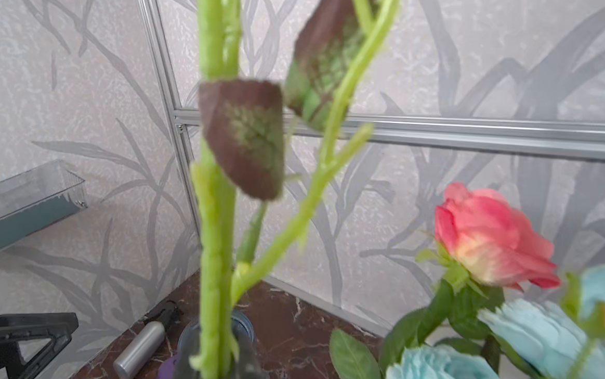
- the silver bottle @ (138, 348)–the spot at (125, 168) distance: 36 centimeters
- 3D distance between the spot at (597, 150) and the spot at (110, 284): 86 centimeters
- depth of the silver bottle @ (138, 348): 68 centimeters
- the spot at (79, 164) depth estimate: 67 centimeters
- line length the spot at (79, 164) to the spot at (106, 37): 27 centimeters
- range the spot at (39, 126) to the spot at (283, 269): 62 centimeters
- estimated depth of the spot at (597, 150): 46 centimeters
